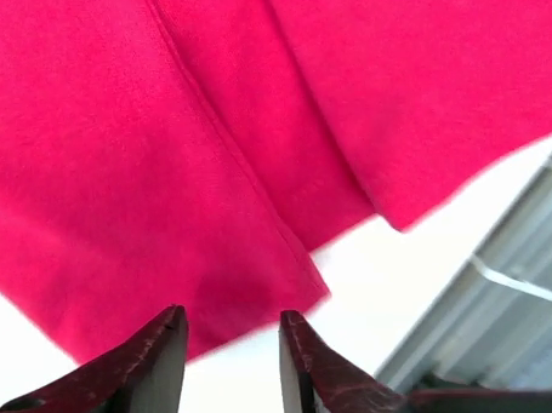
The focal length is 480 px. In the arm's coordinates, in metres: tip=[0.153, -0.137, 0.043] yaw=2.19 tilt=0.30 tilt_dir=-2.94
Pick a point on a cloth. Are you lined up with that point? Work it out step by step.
Cloth: pixel (129, 144)
Going straight down, the gripper lands at: (224, 269)
Error right in the picture ≈ -0.027 m
Error up in the picture ≈ 0.048 m
Picture right, in the arm's axes = (cos(yaw), sin(yaw)) = (cos(2.19), sin(2.19)) = (-0.580, 0.814)
Picture up, in the arm's axes = (-sin(yaw), cos(yaw)) = (-0.814, -0.580)
Move = error right × picture right + error up × picture up = -0.027 × (-0.580, 0.814) + 0.048 × (-0.814, -0.580) = (-0.023, -0.050) m
New position = tip + move = (0.153, -0.137) + (-0.023, -0.050) = (0.130, -0.187) m
Length of the move = √((-0.023)² + (-0.050)²) = 0.055 m
Lined up (within 0.02 m)? 0.055 ≥ 0.02, so no
